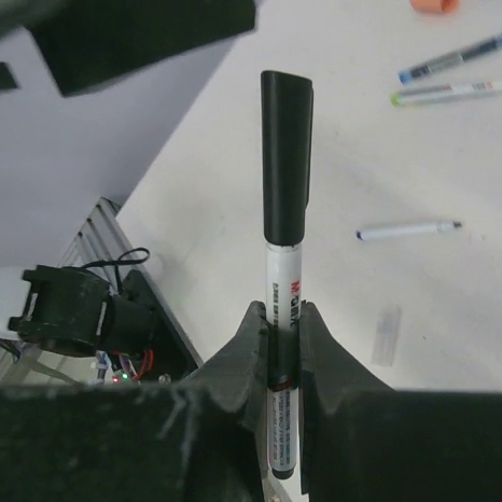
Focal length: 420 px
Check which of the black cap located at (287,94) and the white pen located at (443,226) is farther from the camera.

The white pen lies farther out.

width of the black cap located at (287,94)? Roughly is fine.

Best guess: 1 cm.

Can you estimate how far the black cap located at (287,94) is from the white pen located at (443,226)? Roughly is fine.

They're about 27 cm apart.

